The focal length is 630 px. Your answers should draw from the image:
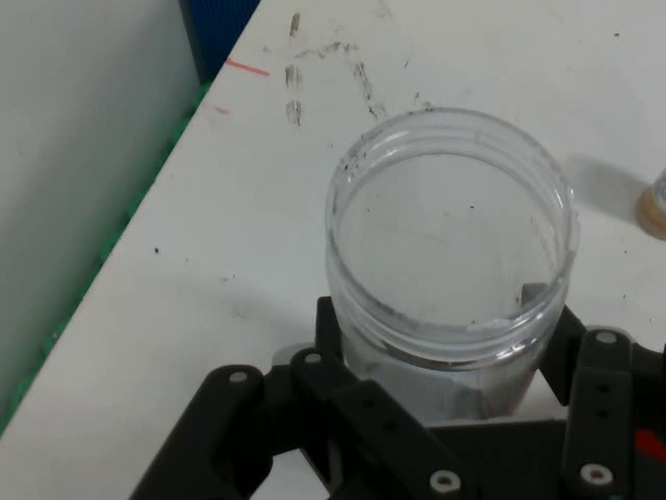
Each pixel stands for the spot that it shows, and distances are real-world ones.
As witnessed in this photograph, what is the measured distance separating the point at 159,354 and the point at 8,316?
24.3 centimetres

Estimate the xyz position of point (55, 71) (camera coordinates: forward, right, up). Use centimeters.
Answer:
(48.3, -21.1, 13.6)

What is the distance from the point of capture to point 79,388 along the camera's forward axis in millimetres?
331

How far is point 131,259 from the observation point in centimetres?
36.4

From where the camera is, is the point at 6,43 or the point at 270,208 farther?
the point at 6,43

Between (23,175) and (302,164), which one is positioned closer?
(302,164)

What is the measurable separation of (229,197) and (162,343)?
97mm

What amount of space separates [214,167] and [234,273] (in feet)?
0.25

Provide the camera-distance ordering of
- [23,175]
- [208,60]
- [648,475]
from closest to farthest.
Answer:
[648,475], [23,175], [208,60]

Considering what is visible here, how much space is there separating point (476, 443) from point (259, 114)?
0.33m

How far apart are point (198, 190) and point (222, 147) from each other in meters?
0.03

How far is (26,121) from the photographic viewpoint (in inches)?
18.43

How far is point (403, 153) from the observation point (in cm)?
17.5

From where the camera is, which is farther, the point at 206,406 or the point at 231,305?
the point at 231,305

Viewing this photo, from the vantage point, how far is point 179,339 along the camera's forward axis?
1.128 ft

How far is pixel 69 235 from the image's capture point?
0.56 meters

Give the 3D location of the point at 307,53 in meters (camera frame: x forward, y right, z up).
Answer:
(0.440, -0.018, 0.136)

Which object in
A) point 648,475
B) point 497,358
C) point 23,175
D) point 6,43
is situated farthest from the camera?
point 23,175

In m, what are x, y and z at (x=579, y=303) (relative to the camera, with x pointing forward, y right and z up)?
(0.359, 0.139, -0.031)

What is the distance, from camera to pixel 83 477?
1.023ft

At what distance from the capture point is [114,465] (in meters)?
0.32

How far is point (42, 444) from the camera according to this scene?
31.8 cm

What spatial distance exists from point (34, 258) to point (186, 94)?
0.26 m
